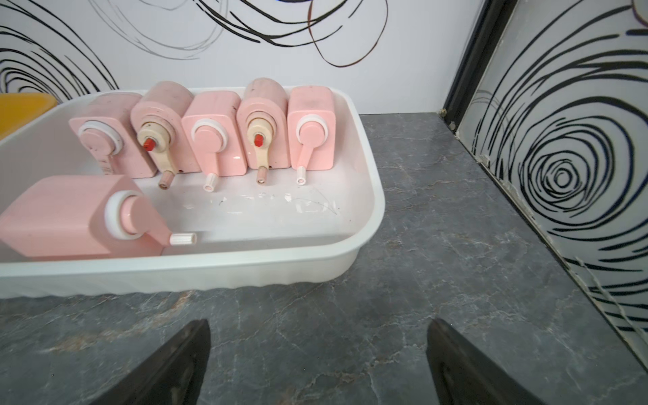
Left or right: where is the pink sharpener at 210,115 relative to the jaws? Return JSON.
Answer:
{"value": "left"}
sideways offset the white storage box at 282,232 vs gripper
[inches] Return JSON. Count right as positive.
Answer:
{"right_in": -1.5}
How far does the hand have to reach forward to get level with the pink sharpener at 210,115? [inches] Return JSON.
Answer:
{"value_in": 7.3}
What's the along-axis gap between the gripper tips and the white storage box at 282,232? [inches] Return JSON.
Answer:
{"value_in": 5.2}
